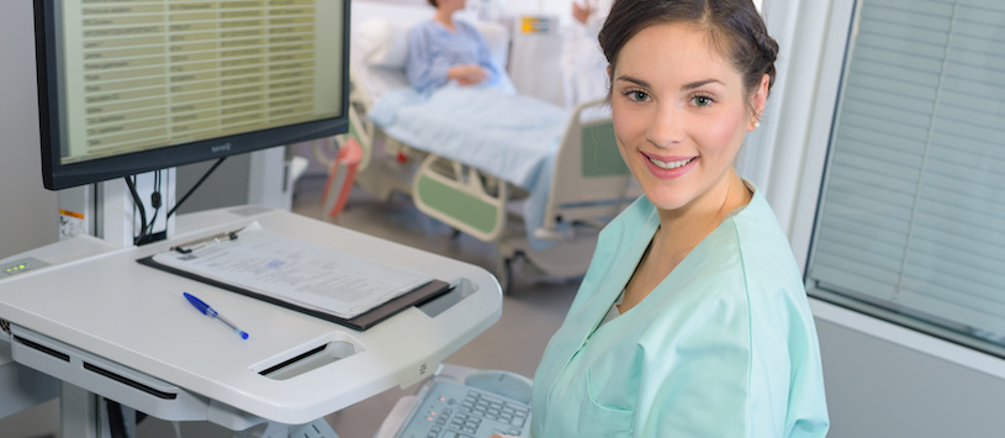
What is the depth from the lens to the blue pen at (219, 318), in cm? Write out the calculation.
Edges: (182, 294), (248, 338)
Physical span across the line of sight ≈ 10.9 cm
Span in the image = √((248 − 182)² + (338 − 294)²) = 79 px
Focal length ≈ 860 px
Distance from the camera = focal length × physical span ÷ span in the image = 860 × 10.9 ÷ 79 = 118.7 cm
